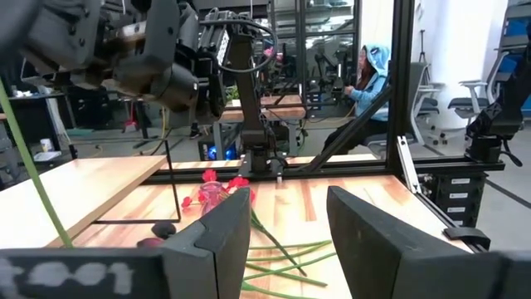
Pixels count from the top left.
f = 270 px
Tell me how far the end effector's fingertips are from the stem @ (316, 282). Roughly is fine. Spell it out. Thirteen inches
